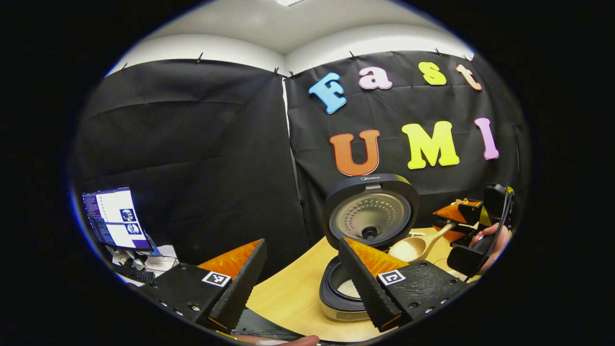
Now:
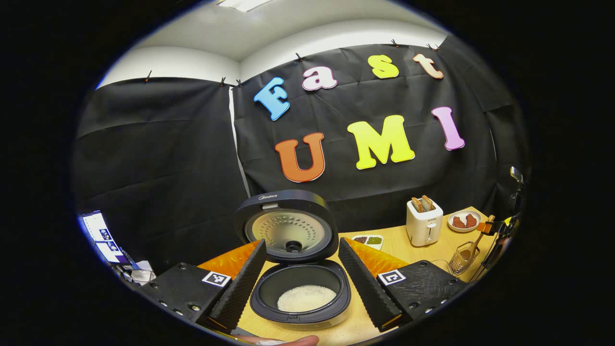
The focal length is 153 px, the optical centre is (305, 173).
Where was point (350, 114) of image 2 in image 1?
[405, 116]
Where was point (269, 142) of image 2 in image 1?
[324, 134]
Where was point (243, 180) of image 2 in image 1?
[293, 169]
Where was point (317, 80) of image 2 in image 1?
[373, 80]
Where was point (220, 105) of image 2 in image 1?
[274, 94]
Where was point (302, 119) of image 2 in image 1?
[359, 115]
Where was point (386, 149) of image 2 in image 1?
[435, 152]
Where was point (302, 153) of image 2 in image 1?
[357, 148]
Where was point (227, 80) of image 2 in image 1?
[279, 71]
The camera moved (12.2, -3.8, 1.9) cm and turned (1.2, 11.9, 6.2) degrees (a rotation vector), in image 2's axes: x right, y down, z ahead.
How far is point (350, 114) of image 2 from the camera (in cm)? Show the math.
Match in image 1: (405, 116)
Lens distortion: too large to triangulate
Estimated depth ≈ 77.4 cm
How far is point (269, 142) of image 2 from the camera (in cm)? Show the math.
Match in image 1: (324, 134)
Lens distortion: too large to triangulate
Estimated depth ≈ 95.5 cm
